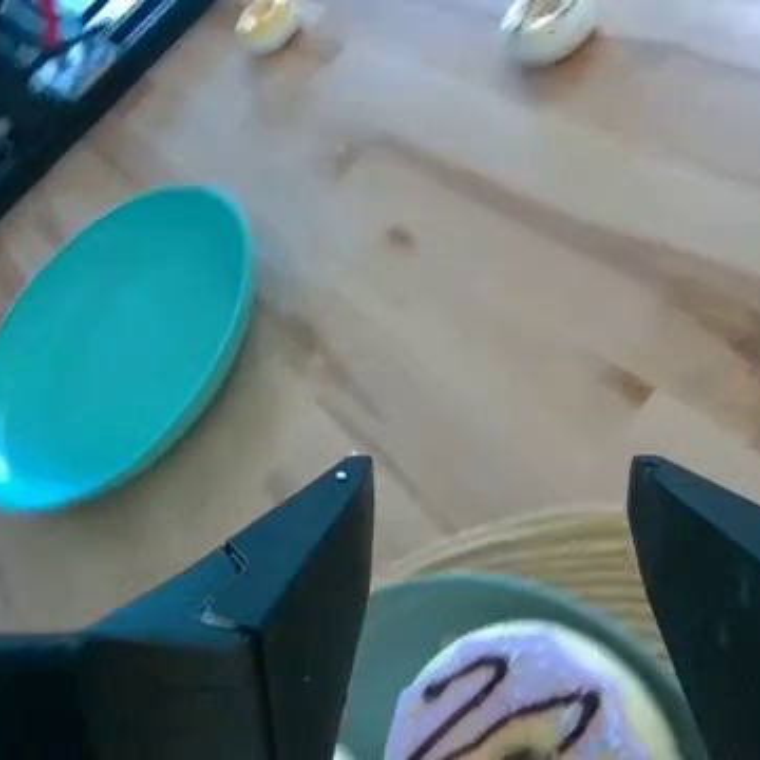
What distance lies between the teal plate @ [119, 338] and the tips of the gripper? 348 millimeters
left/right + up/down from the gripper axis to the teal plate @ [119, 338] left by 200 millimeters and down by 61 millimeters
